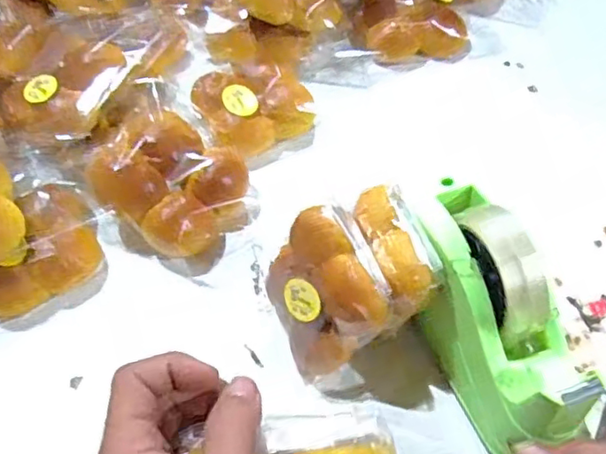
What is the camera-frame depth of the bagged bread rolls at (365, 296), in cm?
43.5
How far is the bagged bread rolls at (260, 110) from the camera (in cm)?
56.4
